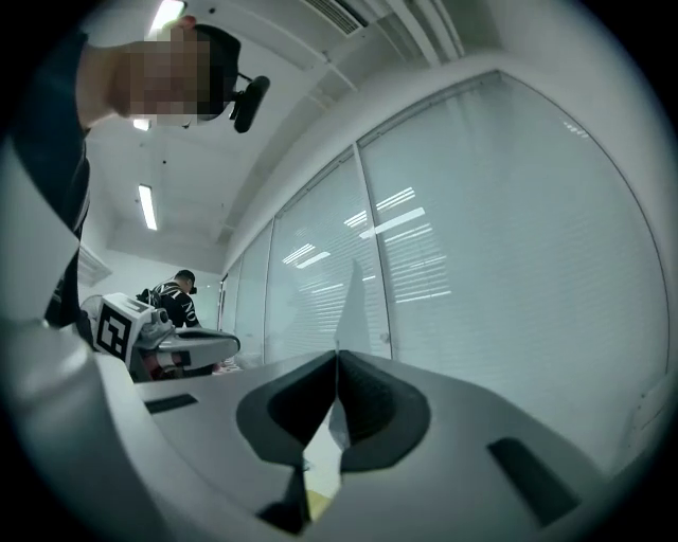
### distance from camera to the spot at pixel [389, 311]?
around 0.598 metres

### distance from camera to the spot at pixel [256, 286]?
around 1.577 metres

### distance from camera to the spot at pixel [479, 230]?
around 0.428 metres

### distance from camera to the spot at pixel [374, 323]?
around 0.621 metres

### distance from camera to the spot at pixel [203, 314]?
around 3.030 metres

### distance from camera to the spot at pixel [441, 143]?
around 0.556 metres

